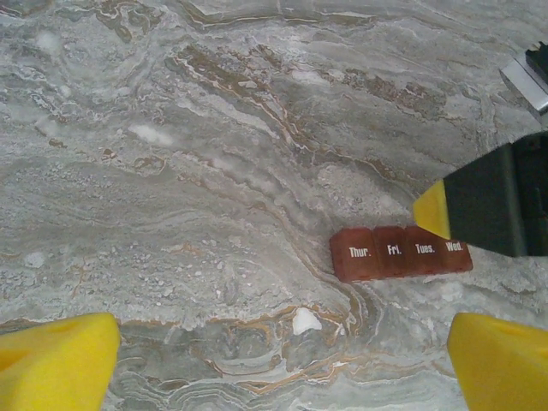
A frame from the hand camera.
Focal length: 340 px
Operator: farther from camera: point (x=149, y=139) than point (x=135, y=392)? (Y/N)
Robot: Y
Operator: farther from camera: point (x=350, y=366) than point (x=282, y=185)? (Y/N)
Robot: N
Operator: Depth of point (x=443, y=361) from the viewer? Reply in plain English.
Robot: Roughly 256 millimeters.
